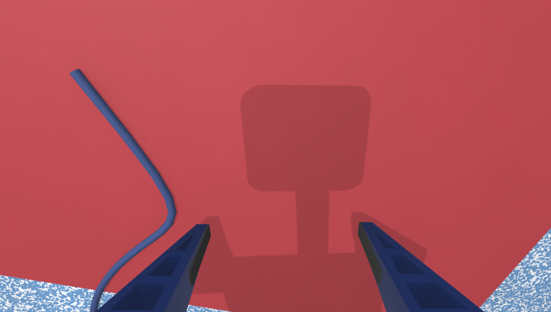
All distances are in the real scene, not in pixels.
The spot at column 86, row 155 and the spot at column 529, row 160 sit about 0.186 metres from each other.
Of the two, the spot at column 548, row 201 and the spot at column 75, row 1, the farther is the spot at column 548, row 201.
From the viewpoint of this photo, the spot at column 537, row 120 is 0.109 metres away.
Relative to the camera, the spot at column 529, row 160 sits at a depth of 0.116 metres.
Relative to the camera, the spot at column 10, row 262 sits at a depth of 0.128 metres.
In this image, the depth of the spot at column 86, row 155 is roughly 0.107 metres.
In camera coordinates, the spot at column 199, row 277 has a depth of 0.137 metres.
